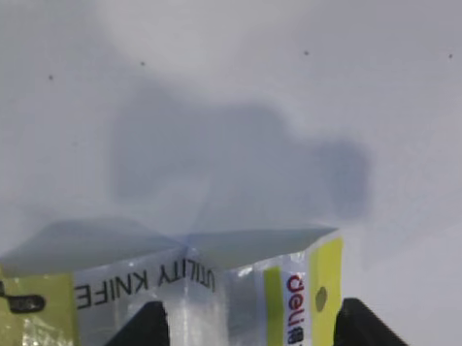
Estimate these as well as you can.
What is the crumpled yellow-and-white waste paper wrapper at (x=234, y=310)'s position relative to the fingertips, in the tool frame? Estimate: 4 mm left, 1 mm up and 1 mm forward.
